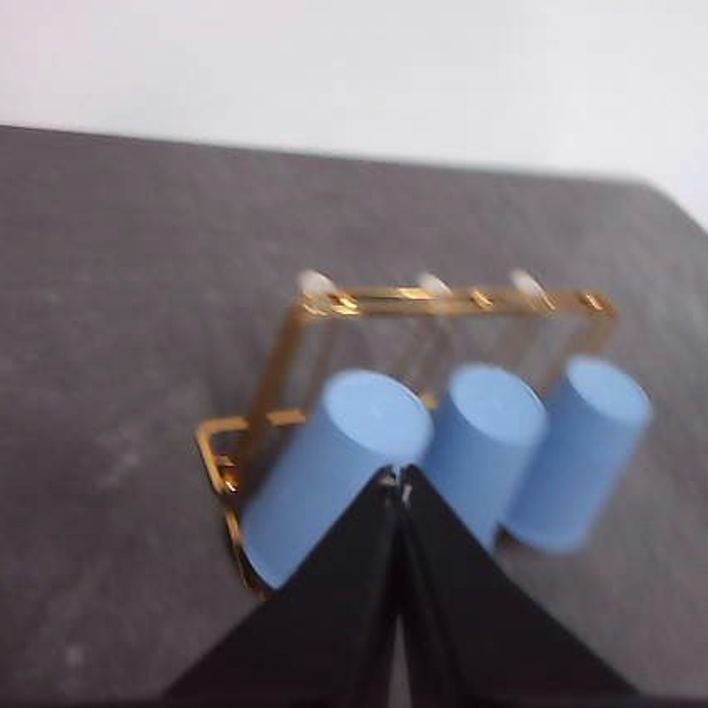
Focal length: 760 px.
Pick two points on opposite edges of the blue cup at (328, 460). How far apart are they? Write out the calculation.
Real span ≈ 12.4 cm
Edge pixels: (244, 538), (406, 389)
Span in the image = √((406 − 244)² + (538 − 389)²) = 220 px
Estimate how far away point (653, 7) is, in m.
0.93
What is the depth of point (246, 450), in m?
0.45
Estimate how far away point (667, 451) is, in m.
0.69
